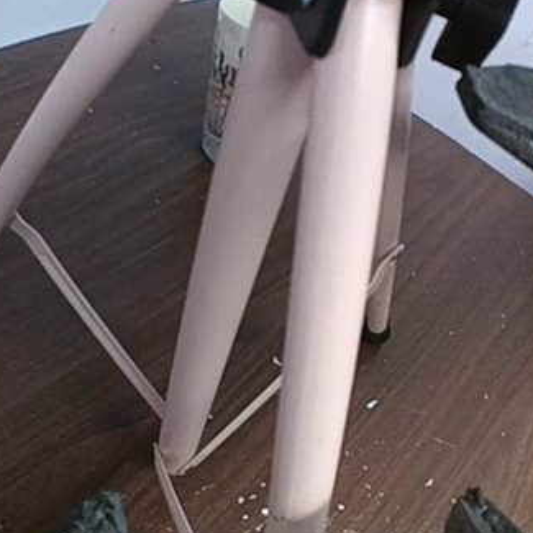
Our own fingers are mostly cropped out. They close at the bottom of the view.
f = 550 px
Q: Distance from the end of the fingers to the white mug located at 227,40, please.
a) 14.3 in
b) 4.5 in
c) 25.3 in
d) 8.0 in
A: a
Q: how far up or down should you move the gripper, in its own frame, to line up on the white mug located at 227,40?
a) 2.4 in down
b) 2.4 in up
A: b
